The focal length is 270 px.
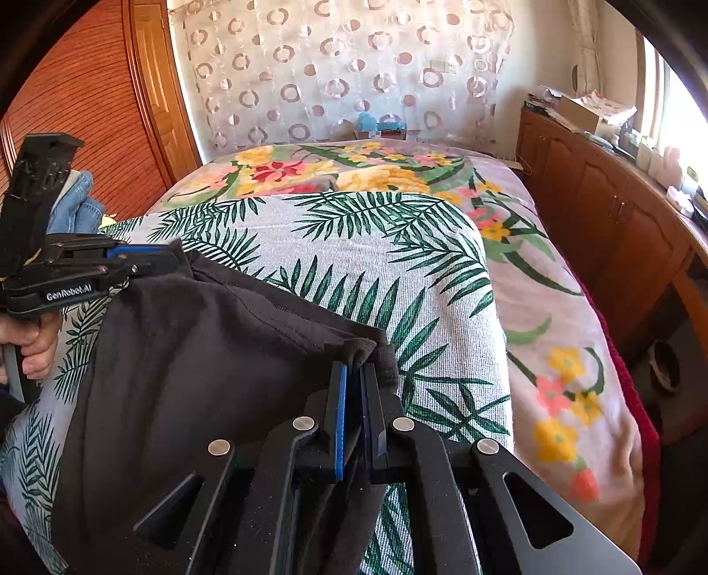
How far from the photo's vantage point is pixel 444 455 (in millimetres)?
66

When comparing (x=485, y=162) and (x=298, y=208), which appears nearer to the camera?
(x=298, y=208)

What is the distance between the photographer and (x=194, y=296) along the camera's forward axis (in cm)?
15.9

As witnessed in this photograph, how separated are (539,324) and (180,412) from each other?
1.623ft

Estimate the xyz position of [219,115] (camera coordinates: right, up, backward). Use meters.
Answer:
(-0.992, 1.431, -1.671)

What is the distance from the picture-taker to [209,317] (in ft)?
0.495

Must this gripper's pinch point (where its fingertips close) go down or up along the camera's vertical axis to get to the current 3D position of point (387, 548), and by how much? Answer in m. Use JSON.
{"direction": "down", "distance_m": 0.050}

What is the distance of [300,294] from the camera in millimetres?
156

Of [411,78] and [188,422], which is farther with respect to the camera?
[411,78]

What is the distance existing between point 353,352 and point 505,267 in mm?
488

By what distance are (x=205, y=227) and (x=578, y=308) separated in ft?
1.962

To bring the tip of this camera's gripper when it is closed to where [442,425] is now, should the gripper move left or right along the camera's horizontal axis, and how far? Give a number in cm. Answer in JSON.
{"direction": "right", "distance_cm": 3.5}

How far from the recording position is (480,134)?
1603 mm

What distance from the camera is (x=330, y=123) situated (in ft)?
5.659

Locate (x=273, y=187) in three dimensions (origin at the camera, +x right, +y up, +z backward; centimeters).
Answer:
(-23.8, 36.4, -82.3)

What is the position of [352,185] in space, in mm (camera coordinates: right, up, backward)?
(6, 344, -784)

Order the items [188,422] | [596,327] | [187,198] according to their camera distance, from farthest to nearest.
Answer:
[187,198], [596,327], [188,422]

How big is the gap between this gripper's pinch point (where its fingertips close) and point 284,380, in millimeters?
32

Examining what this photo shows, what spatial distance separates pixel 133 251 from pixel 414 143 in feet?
4.016

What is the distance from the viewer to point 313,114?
5.523 feet

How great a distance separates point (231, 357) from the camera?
0.140 meters

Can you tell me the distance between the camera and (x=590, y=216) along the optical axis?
93.2 cm

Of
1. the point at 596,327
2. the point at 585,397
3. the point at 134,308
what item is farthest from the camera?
the point at 596,327

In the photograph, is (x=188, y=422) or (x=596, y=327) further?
(x=596, y=327)

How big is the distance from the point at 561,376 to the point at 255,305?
1.396 feet

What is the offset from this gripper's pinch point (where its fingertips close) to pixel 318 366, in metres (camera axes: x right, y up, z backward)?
(-0.016, 0.008, -0.002)

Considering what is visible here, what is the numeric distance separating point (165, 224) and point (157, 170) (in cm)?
116.9
